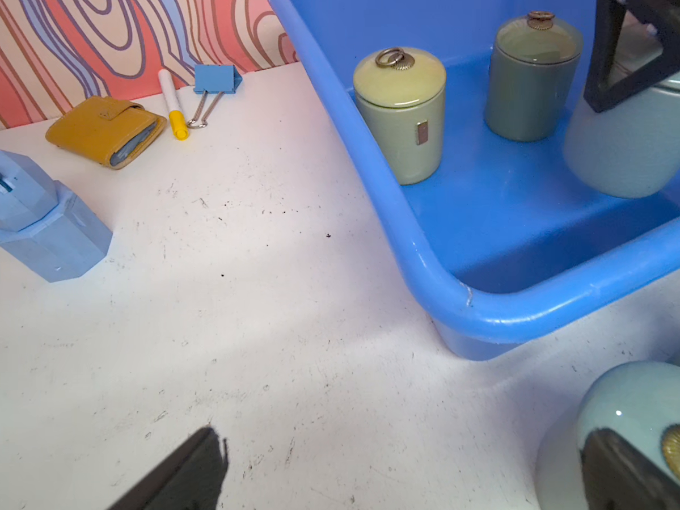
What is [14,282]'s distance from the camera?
14.75 inches

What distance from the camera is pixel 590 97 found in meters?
0.203

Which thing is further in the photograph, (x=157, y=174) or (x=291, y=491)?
(x=157, y=174)

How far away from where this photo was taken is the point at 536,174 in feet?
1.112

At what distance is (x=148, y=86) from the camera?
1.789 feet

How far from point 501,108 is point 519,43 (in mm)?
58

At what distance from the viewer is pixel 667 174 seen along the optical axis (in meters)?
0.213

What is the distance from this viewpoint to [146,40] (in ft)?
1.660

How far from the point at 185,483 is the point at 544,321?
4.91 inches

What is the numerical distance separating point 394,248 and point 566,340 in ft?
0.554

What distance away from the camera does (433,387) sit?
255 millimetres

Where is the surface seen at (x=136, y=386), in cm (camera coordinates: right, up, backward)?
(-13.8, -8.5, -29.9)

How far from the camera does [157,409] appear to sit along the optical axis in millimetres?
286

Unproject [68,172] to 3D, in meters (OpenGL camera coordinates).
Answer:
(-0.280, 0.084, -0.452)

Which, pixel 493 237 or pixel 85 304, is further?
pixel 85 304

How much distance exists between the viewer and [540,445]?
219mm

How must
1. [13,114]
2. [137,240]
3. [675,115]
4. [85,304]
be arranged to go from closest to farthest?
[675,115] < [85,304] < [137,240] < [13,114]

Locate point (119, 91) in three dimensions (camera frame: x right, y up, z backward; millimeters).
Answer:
(-281, 203, -544)

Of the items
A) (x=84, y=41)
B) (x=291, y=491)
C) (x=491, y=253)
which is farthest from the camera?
(x=84, y=41)

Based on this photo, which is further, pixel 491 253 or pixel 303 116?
pixel 303 116

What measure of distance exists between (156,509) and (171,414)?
0.719ft

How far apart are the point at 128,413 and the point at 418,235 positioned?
23.7cm

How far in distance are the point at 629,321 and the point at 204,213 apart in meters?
0.372
